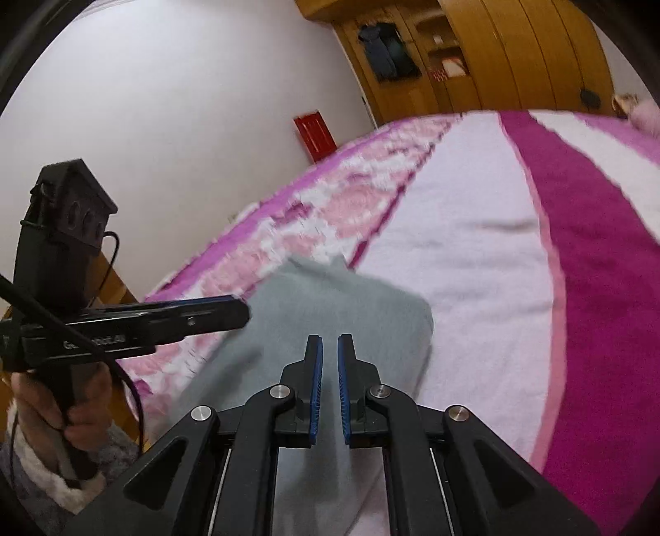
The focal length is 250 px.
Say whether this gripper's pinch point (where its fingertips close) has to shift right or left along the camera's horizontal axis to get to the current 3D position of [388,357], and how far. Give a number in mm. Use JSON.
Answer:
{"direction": "right", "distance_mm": 33}

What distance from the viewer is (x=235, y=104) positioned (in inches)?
56.91

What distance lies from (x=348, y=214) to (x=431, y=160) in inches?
10.55

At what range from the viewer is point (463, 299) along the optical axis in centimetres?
20.5

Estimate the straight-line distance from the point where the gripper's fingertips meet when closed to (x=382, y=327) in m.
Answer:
0.039

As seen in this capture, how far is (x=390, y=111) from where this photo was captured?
107.56 inches

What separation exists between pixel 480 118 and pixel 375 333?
1213mm

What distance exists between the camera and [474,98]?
174.5 cm

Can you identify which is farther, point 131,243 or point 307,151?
point 307,151

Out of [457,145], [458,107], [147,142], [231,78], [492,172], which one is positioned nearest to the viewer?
[492,172]

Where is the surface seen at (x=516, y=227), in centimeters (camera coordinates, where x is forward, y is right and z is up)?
(24.1, 22.5, 6.0)

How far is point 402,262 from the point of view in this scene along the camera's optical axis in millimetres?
277

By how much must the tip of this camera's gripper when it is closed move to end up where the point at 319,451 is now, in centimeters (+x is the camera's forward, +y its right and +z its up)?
(-2.2, -0.7, -5.3)

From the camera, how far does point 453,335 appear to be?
0.597 feet

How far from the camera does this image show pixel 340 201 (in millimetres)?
483

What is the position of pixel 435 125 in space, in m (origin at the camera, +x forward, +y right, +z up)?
(0.899, 0.463, 0.668)

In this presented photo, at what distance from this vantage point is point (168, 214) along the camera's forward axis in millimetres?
1247

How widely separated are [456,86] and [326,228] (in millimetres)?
2640

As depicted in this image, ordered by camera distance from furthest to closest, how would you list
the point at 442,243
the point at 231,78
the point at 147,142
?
the point at 231,78
the point at 147,142
the point at 442,243

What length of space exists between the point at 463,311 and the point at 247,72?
2235mm

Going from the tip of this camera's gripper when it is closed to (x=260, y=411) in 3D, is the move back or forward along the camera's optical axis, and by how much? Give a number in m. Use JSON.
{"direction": "back", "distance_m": 0.063}

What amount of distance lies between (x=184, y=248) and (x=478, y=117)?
5.712 ft

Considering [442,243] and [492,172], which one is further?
[492,172]

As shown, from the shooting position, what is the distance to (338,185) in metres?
0.571

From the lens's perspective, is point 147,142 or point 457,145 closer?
point 457,145

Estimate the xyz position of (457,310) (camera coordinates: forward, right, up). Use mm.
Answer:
(199, 111, -29)

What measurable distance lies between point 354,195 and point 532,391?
1.448ft
